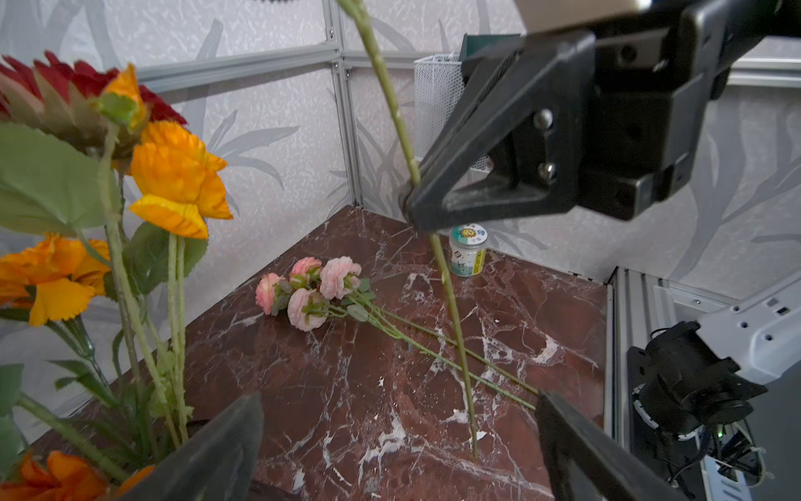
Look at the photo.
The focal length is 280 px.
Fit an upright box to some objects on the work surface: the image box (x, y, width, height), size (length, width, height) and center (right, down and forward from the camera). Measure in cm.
- pink flower: [320, 256, 42, 43]; [7.4, 4.2, 11.4]; [-10.8, 7.4, 52.9] cm
- pink flower: [287, 288, 39, 44]; [5.8, 5.2, 5.9]; [-17.4, 11.1, 53.0] cm

